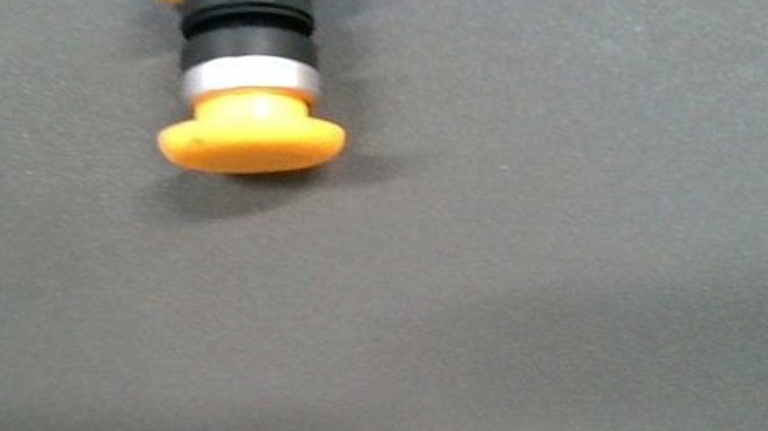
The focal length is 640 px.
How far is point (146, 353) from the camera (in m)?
0.163
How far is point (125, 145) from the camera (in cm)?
15.8
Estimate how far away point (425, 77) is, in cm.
15.1
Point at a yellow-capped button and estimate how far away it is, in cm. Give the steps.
Position in the image: (244, 130)
Edges: (163, 130), (344, 130)
Apparent size = 344 − 163 = 181 px
Physical size ≈ 3.6 cm
Distance from the camera = focal length × physical size / apparent size = 640 × 3.6 / 181 = 12.7 cm
